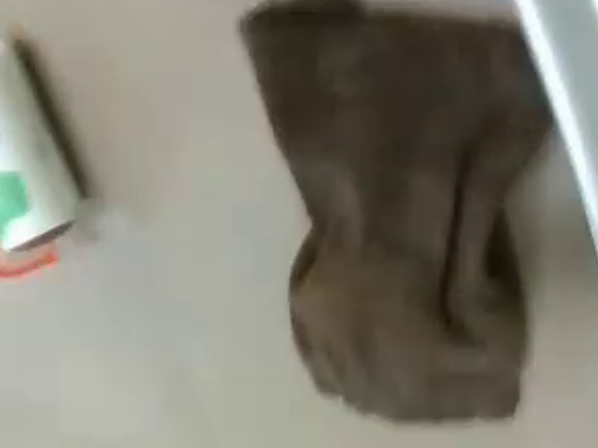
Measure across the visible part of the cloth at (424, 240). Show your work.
Physical size: about 15.8 cm
Endpoints: (385, 6), (455, 420)
Apparent size = sqrt((455 - 385)^2 + (420 - 6)^2) = 420 px
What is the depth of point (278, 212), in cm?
32.9
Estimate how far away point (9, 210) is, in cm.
38.5
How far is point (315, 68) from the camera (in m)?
0.27
